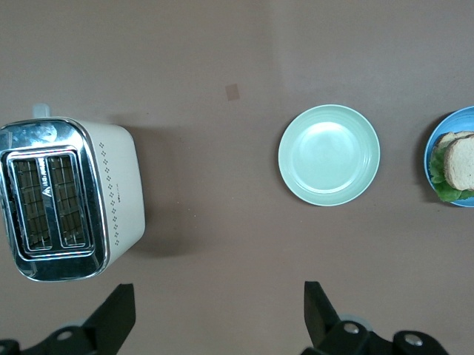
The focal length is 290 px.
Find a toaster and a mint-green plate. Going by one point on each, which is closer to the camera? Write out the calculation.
Toaster: pixel (71, 199), depth: about 43.2 cm
Mint-green plate: pixel (329, 147), depth: about 57.7 cm
Depths: 43.2 < 57.7
Closer to the camera: toaster
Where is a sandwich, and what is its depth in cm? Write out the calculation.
Location: (452, 160)
Edges: (451, 132), (451, 201)
Span in pixels = 201 - 132 = 69 px
True span: about 13.4 cm
Distance = focal length * true span / span in pixels = 290 * 13.4 / 69 = 56.3 cm
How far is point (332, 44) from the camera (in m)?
0.554
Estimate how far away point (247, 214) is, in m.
0.603
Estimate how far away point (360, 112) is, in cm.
57.0
